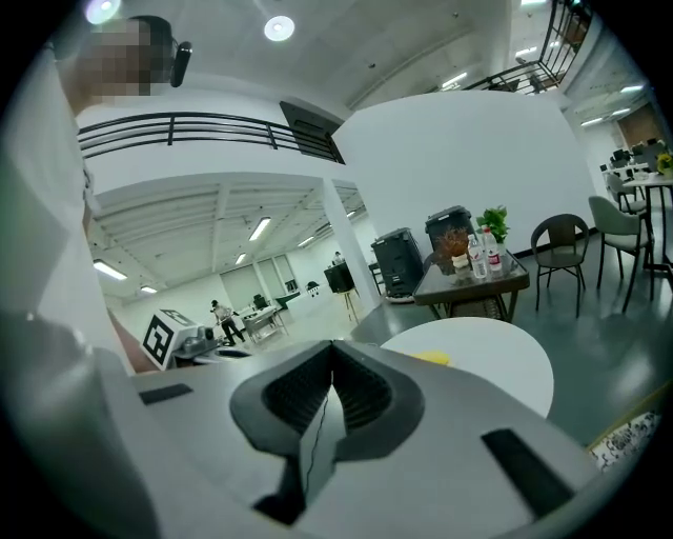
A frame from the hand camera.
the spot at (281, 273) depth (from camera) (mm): 5649
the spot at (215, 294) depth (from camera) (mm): 4558
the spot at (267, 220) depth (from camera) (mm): 2894
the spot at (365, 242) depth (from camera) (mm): 5678
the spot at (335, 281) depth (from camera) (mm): 2812
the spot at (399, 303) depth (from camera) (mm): 2345
